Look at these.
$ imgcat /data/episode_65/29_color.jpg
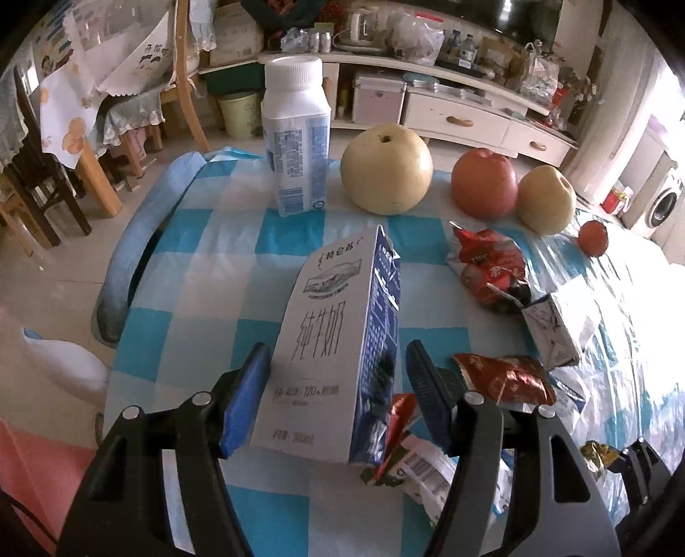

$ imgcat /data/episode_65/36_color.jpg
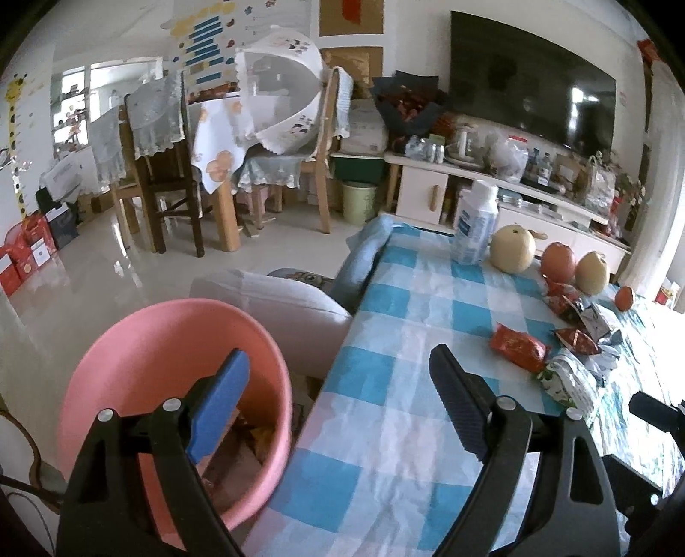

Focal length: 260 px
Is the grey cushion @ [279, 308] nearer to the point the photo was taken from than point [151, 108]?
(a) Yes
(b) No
a
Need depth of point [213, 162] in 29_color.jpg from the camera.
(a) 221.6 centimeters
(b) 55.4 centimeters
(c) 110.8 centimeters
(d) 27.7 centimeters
d
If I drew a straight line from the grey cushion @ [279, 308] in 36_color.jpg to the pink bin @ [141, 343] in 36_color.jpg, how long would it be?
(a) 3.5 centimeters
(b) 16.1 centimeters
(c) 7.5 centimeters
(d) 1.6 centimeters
b
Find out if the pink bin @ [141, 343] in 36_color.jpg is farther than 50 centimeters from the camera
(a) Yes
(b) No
b
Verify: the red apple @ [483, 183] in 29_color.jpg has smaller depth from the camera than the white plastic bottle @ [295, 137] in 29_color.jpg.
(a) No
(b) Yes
a
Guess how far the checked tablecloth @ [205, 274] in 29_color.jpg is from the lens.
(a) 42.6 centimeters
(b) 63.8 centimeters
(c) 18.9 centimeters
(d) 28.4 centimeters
c
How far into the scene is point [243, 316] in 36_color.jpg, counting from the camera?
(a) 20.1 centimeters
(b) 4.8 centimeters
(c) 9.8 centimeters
a
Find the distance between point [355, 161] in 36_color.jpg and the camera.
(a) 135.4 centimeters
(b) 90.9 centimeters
a
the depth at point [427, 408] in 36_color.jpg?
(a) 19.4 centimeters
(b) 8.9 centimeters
a
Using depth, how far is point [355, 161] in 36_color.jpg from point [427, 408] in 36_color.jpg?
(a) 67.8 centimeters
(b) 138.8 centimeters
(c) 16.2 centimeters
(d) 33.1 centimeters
b
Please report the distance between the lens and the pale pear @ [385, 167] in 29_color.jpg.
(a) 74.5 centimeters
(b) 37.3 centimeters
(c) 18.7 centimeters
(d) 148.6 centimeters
c
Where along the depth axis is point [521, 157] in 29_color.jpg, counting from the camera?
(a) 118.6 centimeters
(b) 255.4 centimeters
a
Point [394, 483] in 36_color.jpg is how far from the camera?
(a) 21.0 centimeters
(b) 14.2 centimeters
b
